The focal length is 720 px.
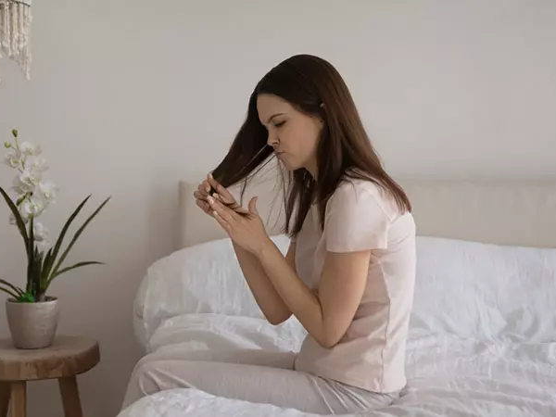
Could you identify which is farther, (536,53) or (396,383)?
(536,53)

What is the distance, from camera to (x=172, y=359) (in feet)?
4.77

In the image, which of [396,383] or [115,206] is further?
[115,206]

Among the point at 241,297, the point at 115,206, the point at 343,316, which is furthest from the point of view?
the point at 115,206

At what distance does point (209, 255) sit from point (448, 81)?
104 cm

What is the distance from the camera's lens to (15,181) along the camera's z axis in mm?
2077

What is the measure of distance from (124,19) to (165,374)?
4.96 ft

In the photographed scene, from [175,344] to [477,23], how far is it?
4.99 ft

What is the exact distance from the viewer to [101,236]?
2.47m

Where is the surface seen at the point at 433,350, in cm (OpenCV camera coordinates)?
(37, 34, 174)

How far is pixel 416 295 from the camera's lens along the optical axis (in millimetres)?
2005

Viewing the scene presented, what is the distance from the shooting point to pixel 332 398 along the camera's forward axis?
4.22 feet

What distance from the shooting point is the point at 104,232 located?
8.11 ft

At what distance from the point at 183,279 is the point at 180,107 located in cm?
68

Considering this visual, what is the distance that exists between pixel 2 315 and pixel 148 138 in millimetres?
783

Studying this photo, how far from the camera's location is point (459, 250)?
2.11 metres

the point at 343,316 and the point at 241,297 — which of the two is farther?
the point at 241,297

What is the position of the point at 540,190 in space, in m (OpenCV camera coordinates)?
(0.85, -0.06, 2.34)

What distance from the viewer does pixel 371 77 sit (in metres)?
2.49

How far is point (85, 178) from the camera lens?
246cm

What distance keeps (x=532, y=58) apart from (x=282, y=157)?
1436 mm

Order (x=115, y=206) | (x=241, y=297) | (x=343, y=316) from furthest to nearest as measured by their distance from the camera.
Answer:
1. (x=115, y=206)
2. (x=241, y=297)
3. (x=343, y=316)

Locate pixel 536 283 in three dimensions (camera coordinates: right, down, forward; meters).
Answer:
(0.73, 0.21, 2.06)
